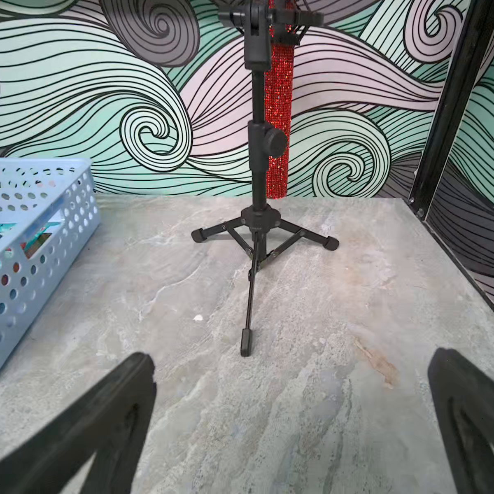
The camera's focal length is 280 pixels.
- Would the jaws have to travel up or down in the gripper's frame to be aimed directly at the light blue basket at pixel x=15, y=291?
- Shift down.
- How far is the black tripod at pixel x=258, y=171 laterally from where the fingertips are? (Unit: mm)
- 30 mm left, roughly.
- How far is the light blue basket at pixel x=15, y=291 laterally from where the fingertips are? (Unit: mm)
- 248 mm left, roughly.
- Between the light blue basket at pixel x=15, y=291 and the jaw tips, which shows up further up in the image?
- In the image, the light blue basket at pixel x=15, y=291 appears further up.
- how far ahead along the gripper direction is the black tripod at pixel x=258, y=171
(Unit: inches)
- I'd say 9.2 in.
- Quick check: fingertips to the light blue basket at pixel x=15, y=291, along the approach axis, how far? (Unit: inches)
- 5.6 in forward.
